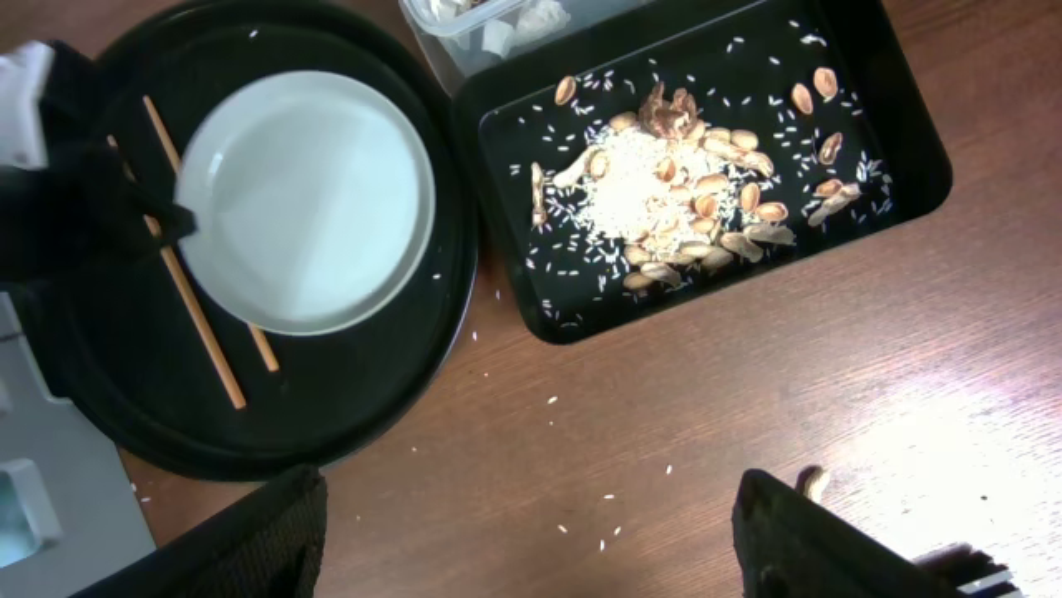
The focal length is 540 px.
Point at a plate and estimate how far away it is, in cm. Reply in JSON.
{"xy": [307, 185], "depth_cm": 40.3}
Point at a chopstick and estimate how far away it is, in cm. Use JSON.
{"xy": [150, 105], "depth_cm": 42.3}
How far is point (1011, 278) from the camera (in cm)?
34.7
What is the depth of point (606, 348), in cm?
37.8
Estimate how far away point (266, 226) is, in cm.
40.4
